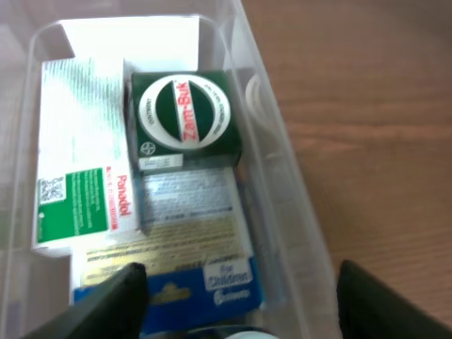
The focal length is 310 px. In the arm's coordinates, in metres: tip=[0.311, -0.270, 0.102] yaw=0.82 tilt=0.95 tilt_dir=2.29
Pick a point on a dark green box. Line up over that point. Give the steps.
Dark green box: at (187, 139)
Where the gripper would land: (210, 302)
Offset right in the image ≈ -0.019 m
Offset up in the image ≈ 0.086 m
Image right, in the arm's axes = (cos(yaw), sin(yaw)) = (cos(0.82), sin(0.82)) = (0.682, 0.731)
Image up, in the arm's axes = (-sin(yaw), cos(yaw)) = (-0.731, 0.682)
Move = offset right × image right + offset up × image up = -0.019 × (0.682, 0.731) + 0.086 × (-0.731, 0.682) = (-0.076, 0.045) m
Goal = tip + move = (0.311, -0.270) + (-0.076, 0.045) = (0.235, -0.225) m
Length of the move = √((-0.076)² + 0.045²) = 0.088 m
Lined up to begin with (within 0.02 m)? 0.088 ≥ 0.02, so no
